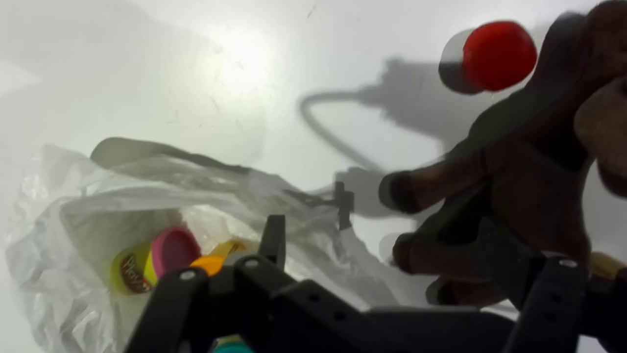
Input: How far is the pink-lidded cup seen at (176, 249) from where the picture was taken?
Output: 28.3 centimetres
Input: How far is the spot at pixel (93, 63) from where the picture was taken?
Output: 28.0 centimetres
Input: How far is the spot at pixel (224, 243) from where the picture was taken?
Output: 30.4 centimetres
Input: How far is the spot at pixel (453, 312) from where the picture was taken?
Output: 9.7 centimetres
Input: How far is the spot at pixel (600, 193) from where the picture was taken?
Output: 28.8 centimetres
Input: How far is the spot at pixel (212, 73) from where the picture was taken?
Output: 27.8 centimetres
